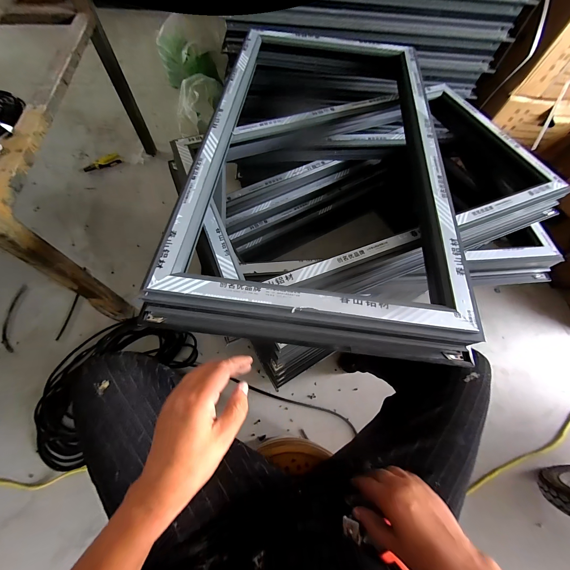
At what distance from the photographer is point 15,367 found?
866 millimetres

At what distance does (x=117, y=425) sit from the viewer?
0.376 meters

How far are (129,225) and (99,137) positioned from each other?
2.093 feet

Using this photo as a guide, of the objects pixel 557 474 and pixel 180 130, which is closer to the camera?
pixel 557 474

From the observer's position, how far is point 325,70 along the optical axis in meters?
0.851

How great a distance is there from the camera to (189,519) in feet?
1.152

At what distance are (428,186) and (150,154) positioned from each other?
1.422 metres

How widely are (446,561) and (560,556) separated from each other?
0.892 metres

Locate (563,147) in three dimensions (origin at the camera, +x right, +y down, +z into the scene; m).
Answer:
(1.186, -0.585, 1.074)

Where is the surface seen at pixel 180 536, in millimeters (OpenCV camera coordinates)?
(-140, 337, 338)

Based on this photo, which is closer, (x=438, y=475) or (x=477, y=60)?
(x=438, y=475)

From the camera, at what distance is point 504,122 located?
97.4cm

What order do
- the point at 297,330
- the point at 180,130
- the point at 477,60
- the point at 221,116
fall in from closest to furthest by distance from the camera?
the point at 297,330 → the point at 221,116 → the point at 477,60 → the point at 180,130

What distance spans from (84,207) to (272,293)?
51.42 inches

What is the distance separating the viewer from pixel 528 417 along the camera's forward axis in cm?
88.8

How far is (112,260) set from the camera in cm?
110.9

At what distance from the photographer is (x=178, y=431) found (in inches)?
8.87

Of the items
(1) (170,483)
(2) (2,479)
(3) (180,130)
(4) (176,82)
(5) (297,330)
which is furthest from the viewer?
(4) (176,82)

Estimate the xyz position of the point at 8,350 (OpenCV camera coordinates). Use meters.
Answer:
(-0.990, 0.234, 0.903)

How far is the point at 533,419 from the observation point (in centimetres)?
88.4

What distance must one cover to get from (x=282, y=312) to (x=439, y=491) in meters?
0.345

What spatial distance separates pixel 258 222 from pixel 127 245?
0.688m

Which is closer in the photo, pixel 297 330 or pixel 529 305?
pixel 297 330
